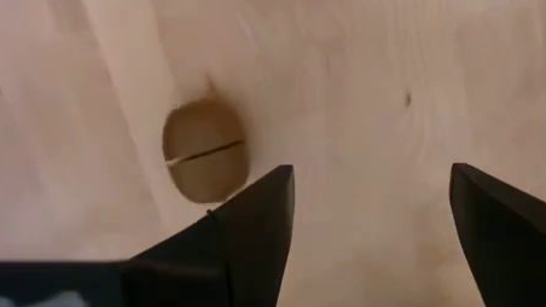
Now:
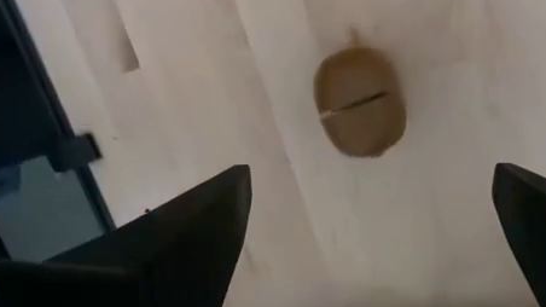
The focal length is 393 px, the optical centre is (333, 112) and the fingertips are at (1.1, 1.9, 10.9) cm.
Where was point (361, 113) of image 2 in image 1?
[205, 162]
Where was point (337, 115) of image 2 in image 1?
[182, 163]
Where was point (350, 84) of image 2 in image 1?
[195, 134]
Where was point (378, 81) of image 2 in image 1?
[221, 133]
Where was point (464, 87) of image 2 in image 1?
[309, 137]
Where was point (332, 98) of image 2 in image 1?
[178, 147]
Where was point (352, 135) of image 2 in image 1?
[195, 183]
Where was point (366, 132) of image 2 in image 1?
[208, 180]
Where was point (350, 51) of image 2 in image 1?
[201, 102]
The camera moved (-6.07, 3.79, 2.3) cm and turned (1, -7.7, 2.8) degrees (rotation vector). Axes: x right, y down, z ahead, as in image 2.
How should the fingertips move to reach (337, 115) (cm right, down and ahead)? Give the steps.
Same point in image 1: (182, 163)
Lens distortion: small
Corrected for the turn = (182, 163) rotated by (-1, 7.7, -2.8) degrees = (242, 174)
Disparity in x = 242 - 337 = -95 px
Pixels from centre = 242 - 333 = -91 px
Depth = (focal length · move right - pixels from centre · move ahead) / disparity = (393 · (-6.07) - (-91) · 2.3) / (-95) = (-2385.51 - (-209.3)) / (-95) = -2176.21 / (-95) = 22.9 cm
Right of the camera = (x - centre x) · depth / focal length = (337 - 333) · 22.9 / 393 = 0.2 cm
Down from the camera = (y - centre y) · depth / focal length = (115 - 112) · 22.9 / 393 = 0.2 cm
From the fingertips = (right, down, depth) - fingertips = (0.2, 0.2, 22.9) - (1.1, 1.9, 10.9) = (-0.9, -1.7, 12.0) cm
Would closing now pinch that exact spot? no
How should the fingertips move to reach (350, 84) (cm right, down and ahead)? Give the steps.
Same point in image 1: (195, 134)
Lens distortion: small
Corrected for the turn = (195, 134) rotated by (-1, 7.7, -2.8) degrees = (253, 145)
Disparity in x = 253 - 350 = -97 px
Pixels from centre = 253 - 333 = -80 px
Depth = (focal length · move right - pixels from centre · move ahead) / disparity = (393 · (-6.07) - (-80) · 2.3) / (-97) = (-2385.51 - (-184)) / (-97) = -2201.51 / (-97) = 22.7 cm
Right of the camera = (x - centre x) · depth / focal length = (350 - 333) · 22.7 / 393 = 1.0 cm
Down from the camera = (y - centre y) · depth / focal length = (84 - 112) · 22.7 / 393 = -1.6 cm
From the fingertips = (right, down, depth) - fingertips = (1.0, -1.6, 22.7) - (1.1, 1.9, 10.9) = (-0.1, -3.5, 11.8) cm
Would closing now pinch that exact spot? no
